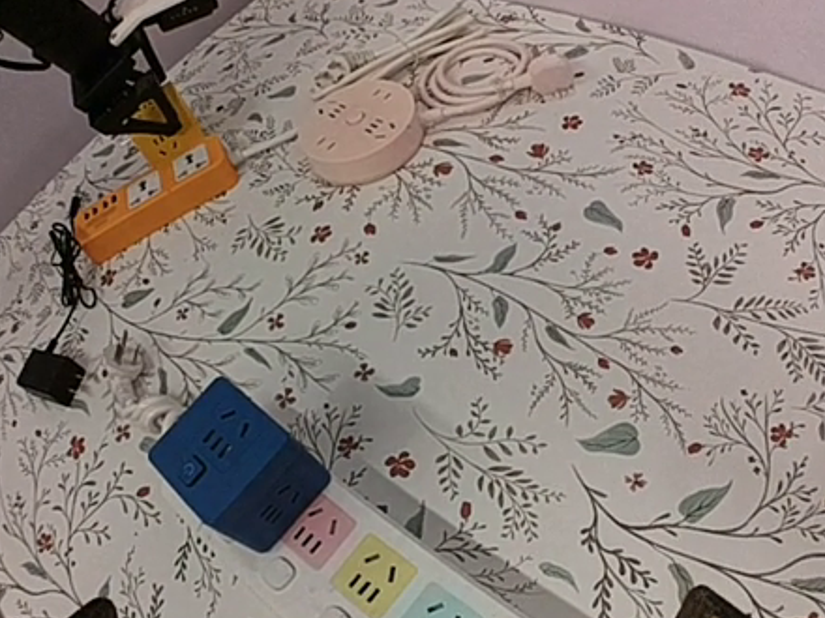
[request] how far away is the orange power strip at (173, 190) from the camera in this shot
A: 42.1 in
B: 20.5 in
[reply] B
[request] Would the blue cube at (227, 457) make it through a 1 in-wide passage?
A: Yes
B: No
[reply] B
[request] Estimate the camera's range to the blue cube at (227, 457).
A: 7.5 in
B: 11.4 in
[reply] B
